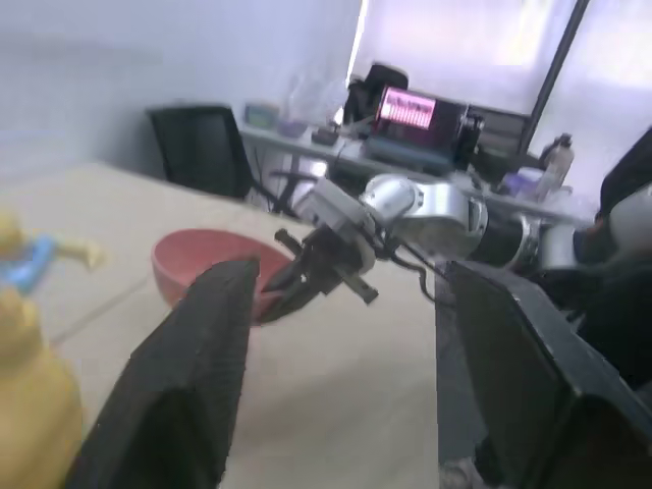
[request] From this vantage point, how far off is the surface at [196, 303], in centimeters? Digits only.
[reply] 7
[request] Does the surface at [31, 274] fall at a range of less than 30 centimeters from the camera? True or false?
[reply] False.
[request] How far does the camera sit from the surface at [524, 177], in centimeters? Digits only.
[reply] 119
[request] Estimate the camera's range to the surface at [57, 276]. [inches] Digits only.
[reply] 19
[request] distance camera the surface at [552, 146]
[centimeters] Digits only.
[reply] 137
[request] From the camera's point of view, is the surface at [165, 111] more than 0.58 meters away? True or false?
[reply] True.
